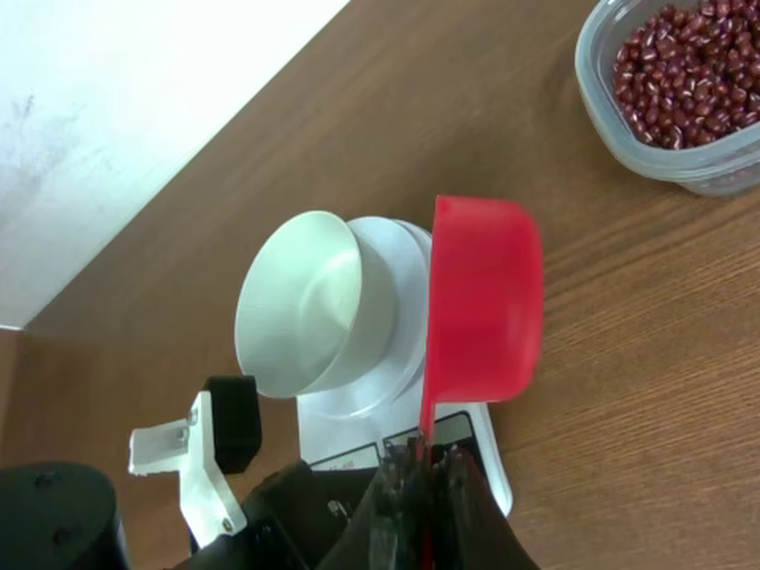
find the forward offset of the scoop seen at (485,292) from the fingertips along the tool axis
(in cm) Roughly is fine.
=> 2 cm
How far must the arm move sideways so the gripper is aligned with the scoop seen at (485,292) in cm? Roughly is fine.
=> 1 cm to the right
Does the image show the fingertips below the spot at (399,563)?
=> no
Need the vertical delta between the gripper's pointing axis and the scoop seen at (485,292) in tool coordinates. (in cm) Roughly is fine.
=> 3 cm up
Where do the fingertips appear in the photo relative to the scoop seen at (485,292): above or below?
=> below
